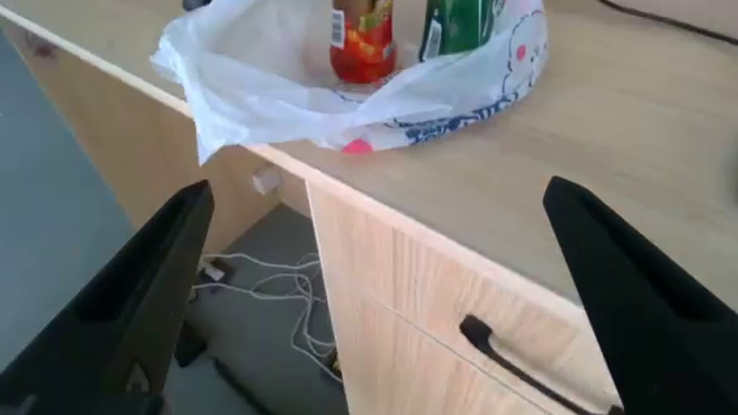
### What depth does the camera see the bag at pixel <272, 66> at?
413 millimeters

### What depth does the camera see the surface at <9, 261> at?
1509 millimeters

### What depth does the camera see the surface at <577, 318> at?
257 millimeters

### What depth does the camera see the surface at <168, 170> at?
1164 millimeters

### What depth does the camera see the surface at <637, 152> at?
351 millimeters

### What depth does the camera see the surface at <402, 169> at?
349 millimeters

